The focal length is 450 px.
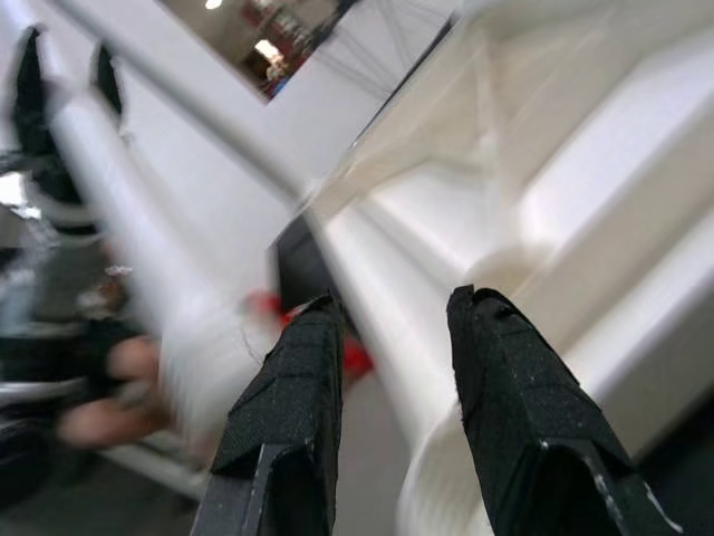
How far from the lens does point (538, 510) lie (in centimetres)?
6.2

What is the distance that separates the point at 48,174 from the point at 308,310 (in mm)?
286

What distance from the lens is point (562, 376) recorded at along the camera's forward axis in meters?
0.07

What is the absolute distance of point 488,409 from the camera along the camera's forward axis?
0.245 ft

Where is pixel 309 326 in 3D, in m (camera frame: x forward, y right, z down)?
(0.083, -0.009, 0.012)

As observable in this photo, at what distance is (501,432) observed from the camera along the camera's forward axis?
0.225ft

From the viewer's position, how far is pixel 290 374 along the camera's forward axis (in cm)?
6.9

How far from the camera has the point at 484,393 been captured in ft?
0.25

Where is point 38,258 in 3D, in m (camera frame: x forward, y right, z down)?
(0.301, -0.215, -0.001)

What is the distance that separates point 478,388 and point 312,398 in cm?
3.1

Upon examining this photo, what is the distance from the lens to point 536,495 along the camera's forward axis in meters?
0.06

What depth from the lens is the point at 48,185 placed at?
29.4cm

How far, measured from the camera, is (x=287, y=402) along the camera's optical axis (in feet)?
0.21

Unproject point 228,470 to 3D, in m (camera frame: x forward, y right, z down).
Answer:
(0.059, -0.017, 0.028)

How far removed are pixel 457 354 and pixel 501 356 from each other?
23mm
